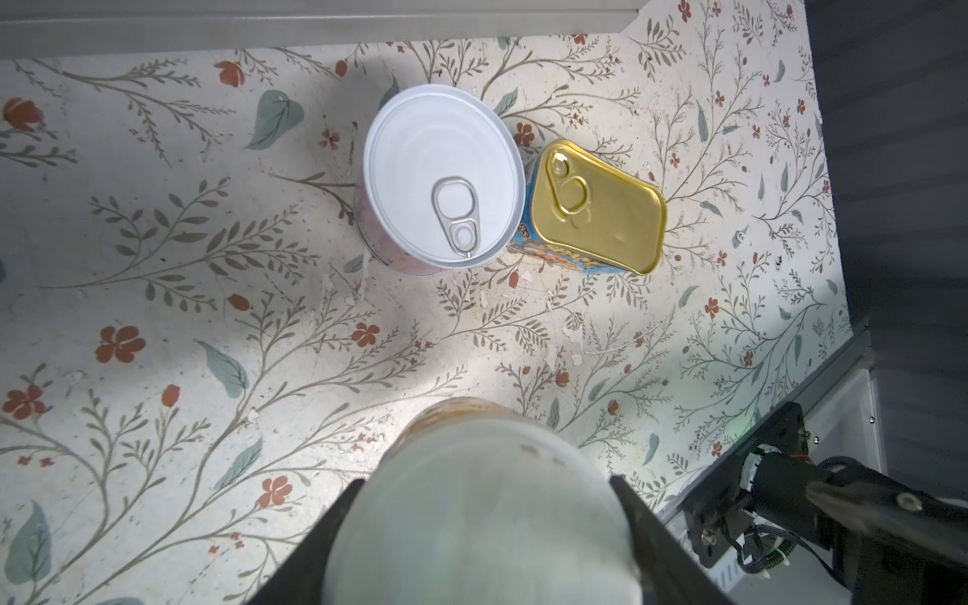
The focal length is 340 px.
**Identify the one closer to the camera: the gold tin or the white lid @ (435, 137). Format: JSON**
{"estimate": "white lid"}

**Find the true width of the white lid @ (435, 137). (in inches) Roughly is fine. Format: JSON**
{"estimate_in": 3}

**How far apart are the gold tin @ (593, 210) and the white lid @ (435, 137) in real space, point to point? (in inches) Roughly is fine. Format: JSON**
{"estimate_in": 4}

